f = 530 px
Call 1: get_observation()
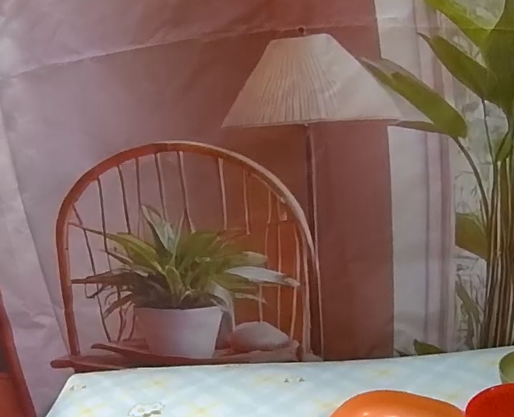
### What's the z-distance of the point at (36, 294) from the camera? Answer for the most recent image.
approx. 80.4 cm

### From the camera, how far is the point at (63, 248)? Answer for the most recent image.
approx. 77.7 cm

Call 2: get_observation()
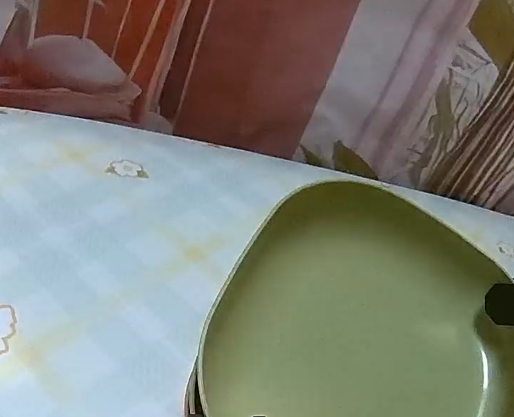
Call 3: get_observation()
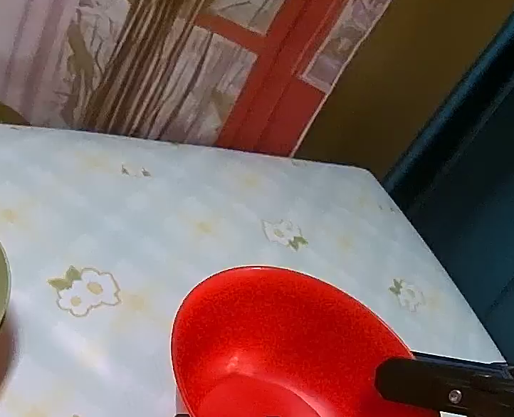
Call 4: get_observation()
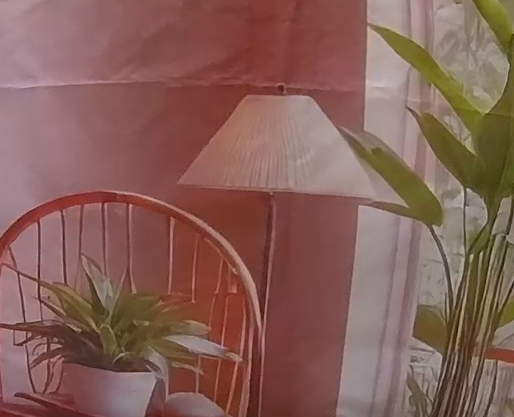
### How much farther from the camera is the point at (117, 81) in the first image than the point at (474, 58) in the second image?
28.7 cm

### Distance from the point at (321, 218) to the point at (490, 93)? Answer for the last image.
approx. 26.3 cm

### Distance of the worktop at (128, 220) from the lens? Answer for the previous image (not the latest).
approx. 37.8 cm

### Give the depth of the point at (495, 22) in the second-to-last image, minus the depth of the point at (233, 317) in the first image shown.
-11.3 cm

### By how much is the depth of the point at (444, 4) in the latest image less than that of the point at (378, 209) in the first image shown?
13.4 cm

